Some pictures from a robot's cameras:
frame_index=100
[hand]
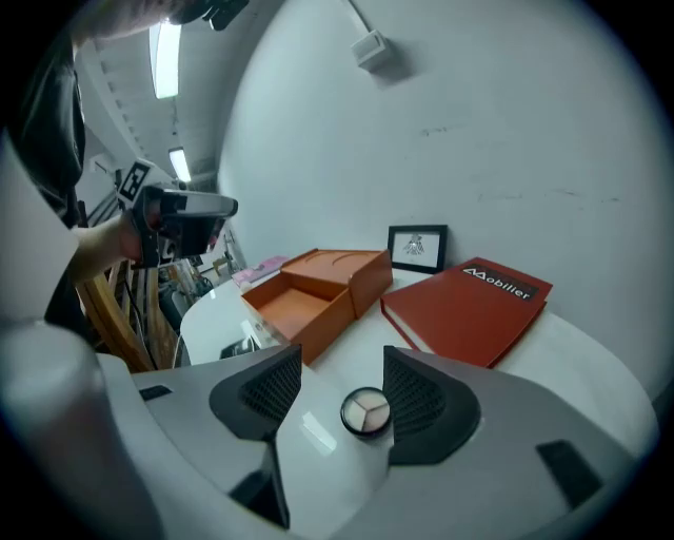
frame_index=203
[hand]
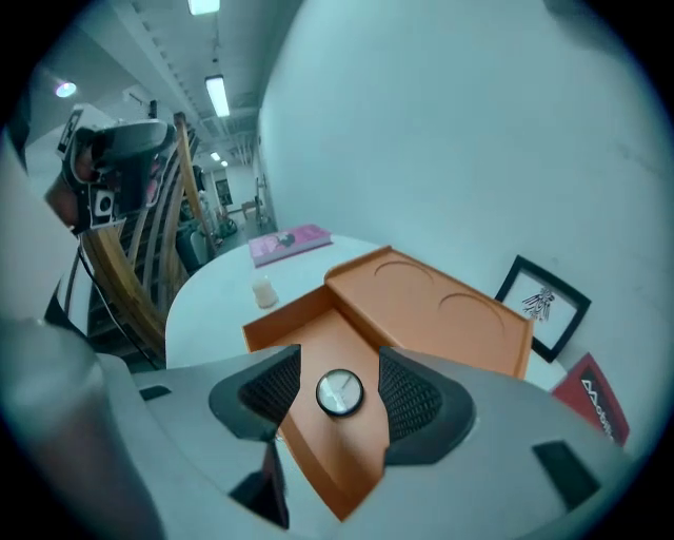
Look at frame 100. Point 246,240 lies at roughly 201.3 centimetres from the camera.
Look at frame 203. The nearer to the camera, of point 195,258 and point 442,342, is point 442,342.
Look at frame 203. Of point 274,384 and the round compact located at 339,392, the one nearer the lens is point 274,384.
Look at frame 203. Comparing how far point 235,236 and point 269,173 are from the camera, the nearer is point 269,173.
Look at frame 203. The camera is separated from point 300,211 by 120.9 centimetres.
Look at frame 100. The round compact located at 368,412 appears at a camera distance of 12.9 centimetres.
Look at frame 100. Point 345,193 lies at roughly 48.9 centimetres from the camera.
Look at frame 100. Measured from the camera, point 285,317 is 31.1 centimetres away.
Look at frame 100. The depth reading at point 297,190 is 68.3 centimetres.
